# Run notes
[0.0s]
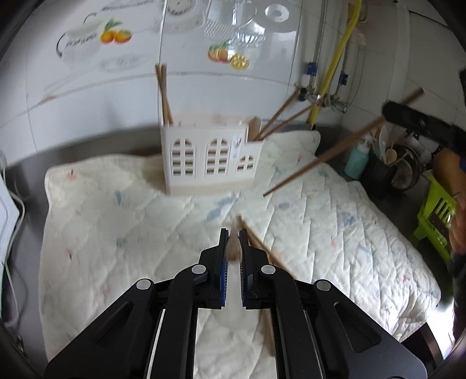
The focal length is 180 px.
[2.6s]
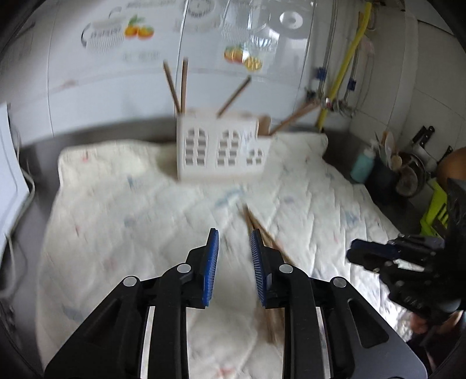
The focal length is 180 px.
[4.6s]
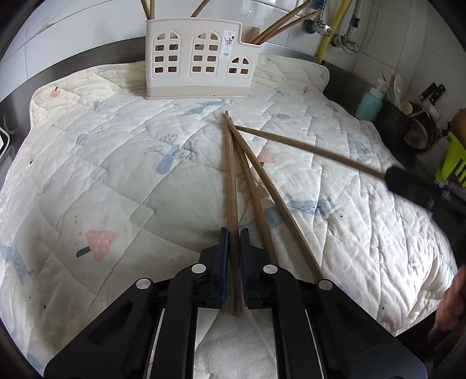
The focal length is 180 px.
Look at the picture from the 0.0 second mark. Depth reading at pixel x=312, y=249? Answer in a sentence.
By my estimate, pixel x=312, y=249 is 27.5 cm from the camera.
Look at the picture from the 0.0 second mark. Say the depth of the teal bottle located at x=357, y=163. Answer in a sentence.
The estimated depth of the teal bottle located at x=357, y=163 from the camera is 49.2 cm.
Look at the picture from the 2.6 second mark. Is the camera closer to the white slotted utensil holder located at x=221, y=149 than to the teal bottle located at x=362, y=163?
yep
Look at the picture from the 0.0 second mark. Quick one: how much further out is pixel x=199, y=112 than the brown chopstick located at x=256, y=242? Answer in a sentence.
The additional distance from the camera to pixel x=199, y=112, beyond the brown chopstick located at x=256, y=242, is 9.8 cm.
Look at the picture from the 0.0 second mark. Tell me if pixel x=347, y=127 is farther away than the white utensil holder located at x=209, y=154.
yep
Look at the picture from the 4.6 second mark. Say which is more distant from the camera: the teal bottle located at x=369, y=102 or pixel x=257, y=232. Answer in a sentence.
Looking at the teal bottle located at x=369, y=102 and pixel x=257, y=232, the one further back is the teal bottle located at x=369, y=102.
